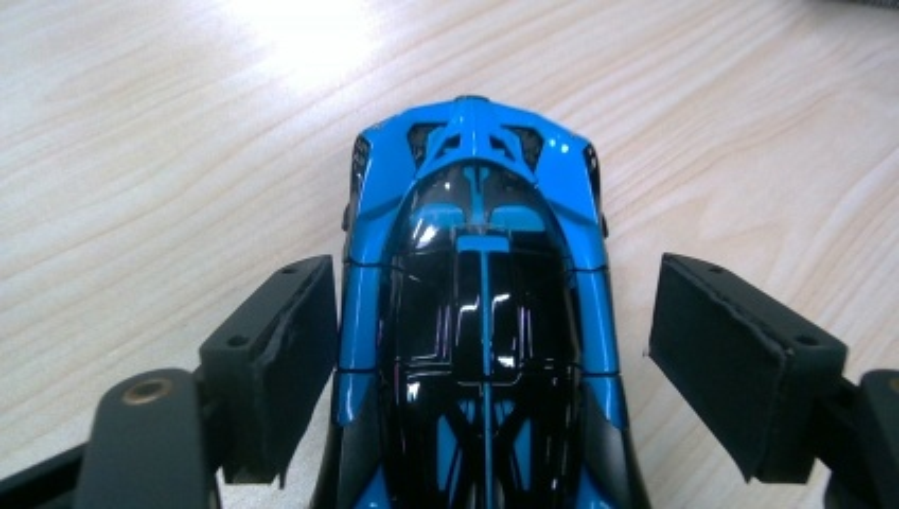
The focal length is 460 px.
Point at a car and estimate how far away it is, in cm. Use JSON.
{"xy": [478, 414], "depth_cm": 7.8}
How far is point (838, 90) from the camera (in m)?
0.174
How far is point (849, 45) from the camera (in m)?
0.185
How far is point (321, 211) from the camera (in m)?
0.143
